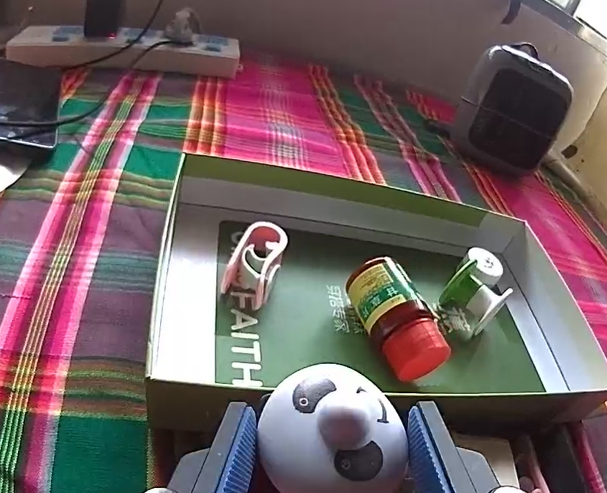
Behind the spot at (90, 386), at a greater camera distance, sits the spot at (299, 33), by 39.1 centimetres.
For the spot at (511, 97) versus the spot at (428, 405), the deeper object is the spot at (511, 97).
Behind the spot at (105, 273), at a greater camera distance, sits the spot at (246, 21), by 32.8 centimetres.
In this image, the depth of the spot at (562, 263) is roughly 35.4 centimetres.
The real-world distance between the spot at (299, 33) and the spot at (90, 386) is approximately 52.6 centimetres.
